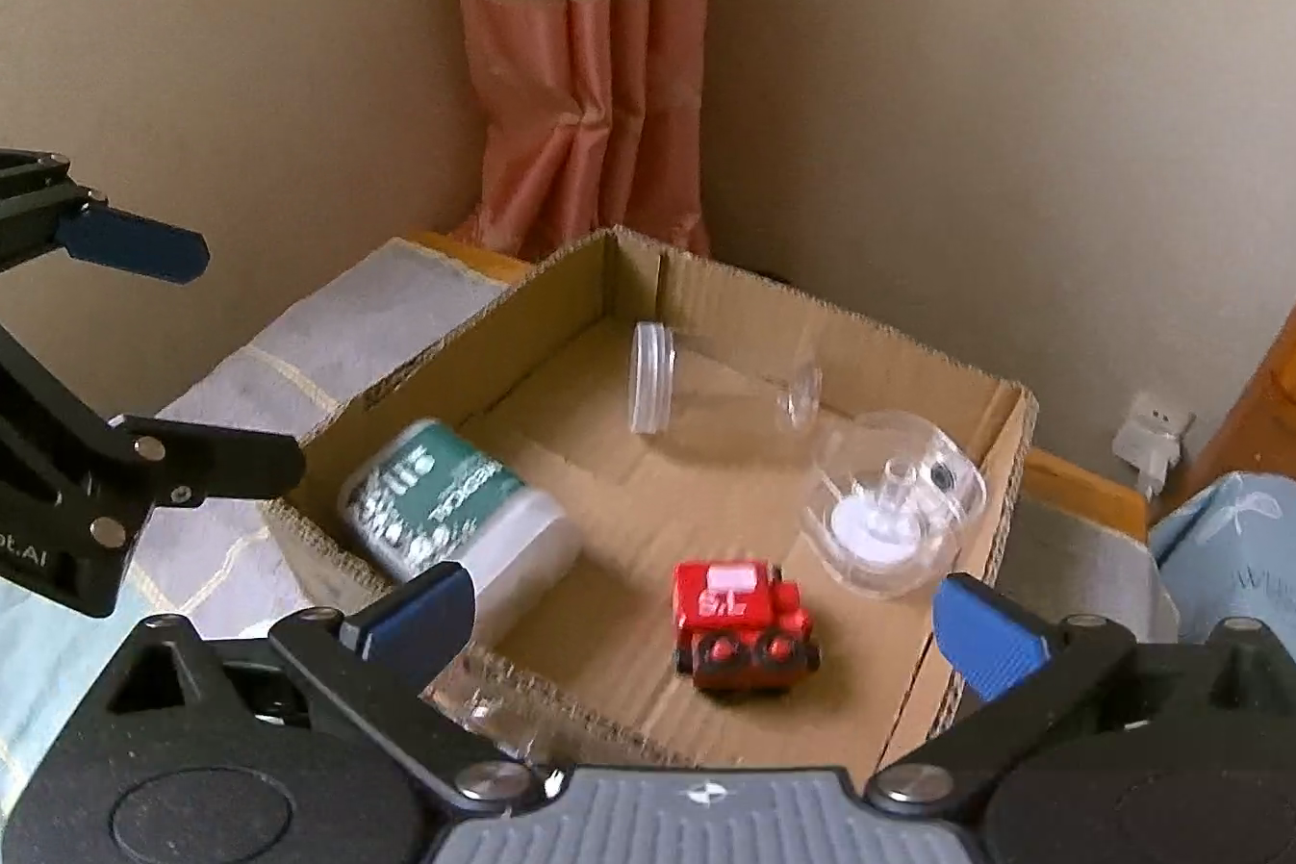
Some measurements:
To increase the gap between the wall socket and the red toy train by moving only the wall socket, do I sweep it right or left in the image?
a) right
b) left
a
Splitting the image down the middle, would the left piece hold less or more of the wall socket than the right piece?
a) less
b) more
a
Would the grey checked cloth at <347, 335> mostly fit inside a crop of the image's right half?
a) no
b) yes
a
If the gripper traveled in a straight line from the camera to each object, which trip would be longer, the red toy train or the wall socket?
a) the red toy train
b) the wall socket
b
